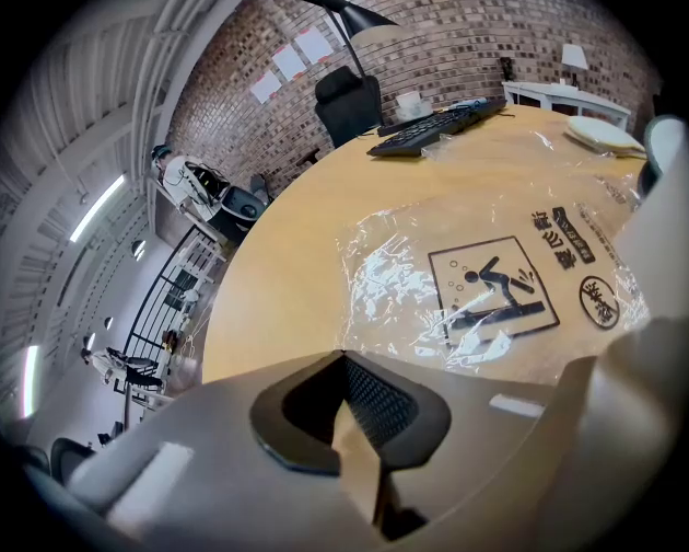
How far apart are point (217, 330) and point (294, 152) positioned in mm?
2029

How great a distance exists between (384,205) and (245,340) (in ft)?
0.81

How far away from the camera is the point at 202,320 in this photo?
2.15 meters

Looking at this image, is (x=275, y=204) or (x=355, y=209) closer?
(x=355, y=209)

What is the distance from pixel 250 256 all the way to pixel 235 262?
8.5 cm

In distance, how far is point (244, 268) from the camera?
31.2 centimetres

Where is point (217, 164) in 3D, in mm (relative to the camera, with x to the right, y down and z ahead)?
(-1928, -1677, 1818)

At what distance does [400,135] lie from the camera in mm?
262

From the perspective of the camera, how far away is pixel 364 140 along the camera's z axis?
1.426 ft

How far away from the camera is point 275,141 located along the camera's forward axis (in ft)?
4.83

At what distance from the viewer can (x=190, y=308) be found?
2714 mm

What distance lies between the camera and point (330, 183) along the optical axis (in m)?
0.33

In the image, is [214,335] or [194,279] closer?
[214,335]

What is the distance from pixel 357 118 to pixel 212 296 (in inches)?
127.02

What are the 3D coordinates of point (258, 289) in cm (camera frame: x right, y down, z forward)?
(-13.1, 2.1, 23.5)

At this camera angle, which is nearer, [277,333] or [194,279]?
[277,333]

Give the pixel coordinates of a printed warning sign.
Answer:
[492,287]

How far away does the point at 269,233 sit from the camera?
0.34 metres
